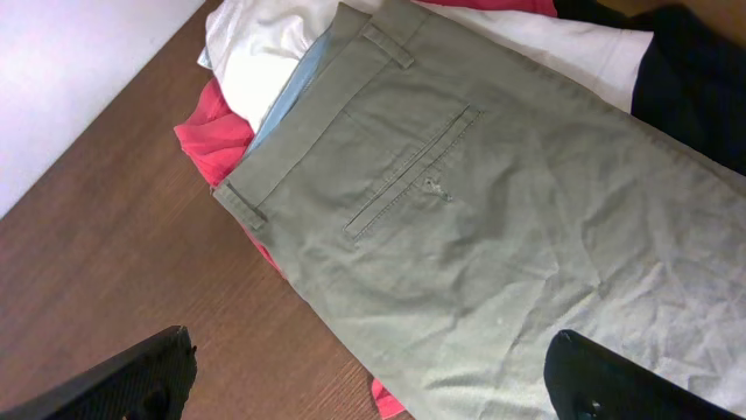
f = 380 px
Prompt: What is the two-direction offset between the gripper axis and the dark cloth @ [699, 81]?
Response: In its own frame, the gripper should go toward the dark cloth @ [699, 81] by 240 mm to the right and 42 mm up.

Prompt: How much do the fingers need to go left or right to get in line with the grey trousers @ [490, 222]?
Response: The left-right offset of the grey trousers @ [490, 222] with respect to the end effector is 83 mm to the right.

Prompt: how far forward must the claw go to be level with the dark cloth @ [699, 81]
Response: The remaining forward travel before the fingers are even with the dark cloth @ [699, 81] is 217 mm.

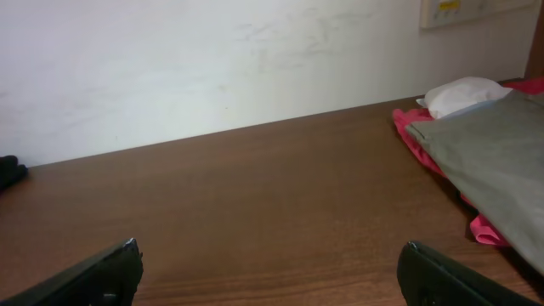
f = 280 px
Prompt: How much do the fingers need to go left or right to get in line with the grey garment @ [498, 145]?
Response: The left-right offset of the grey garment @ [498, 145] with respect to the end effector is 287 mm to the right.

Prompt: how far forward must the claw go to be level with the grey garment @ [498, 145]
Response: The remaining forward travel before the fingers are even with the grey garment @ [498, 145] is 247 mm.

